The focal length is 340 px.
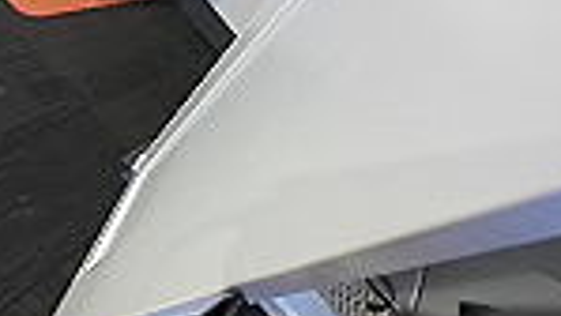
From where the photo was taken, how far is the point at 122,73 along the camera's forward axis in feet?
3.034

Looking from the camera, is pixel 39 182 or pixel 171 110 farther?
pixel 171 110

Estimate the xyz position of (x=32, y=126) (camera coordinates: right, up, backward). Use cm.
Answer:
(-52.4, 6.7, -72.6)

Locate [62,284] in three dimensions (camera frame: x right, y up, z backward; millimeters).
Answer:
(-415, -240, -644)

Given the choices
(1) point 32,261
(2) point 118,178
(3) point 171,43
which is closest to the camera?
(1) point 32,261

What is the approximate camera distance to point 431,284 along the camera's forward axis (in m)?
0.993

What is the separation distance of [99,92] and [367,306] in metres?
0.869

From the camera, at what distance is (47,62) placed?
0.806m

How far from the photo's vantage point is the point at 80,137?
0.782 metres

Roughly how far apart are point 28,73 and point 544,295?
49.10 inches

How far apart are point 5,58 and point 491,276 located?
127.3 cm

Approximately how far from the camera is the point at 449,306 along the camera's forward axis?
34.68 inches

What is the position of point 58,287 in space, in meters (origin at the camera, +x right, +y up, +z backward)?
(-0.418, -0.245, -0.637)

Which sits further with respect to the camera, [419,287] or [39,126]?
[419,287]

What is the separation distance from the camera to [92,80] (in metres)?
0.858

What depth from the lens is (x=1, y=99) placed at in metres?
0.709

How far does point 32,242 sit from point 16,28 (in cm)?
50.0

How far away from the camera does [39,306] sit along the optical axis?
610 mm

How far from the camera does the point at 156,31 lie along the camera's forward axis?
106.0 cm

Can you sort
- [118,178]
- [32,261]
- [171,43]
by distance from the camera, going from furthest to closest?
[171,43] > [118,178] > [32,261]

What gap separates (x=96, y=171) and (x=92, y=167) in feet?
0.038

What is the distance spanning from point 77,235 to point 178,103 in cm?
45.6

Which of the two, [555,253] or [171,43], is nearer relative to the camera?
[555,253]
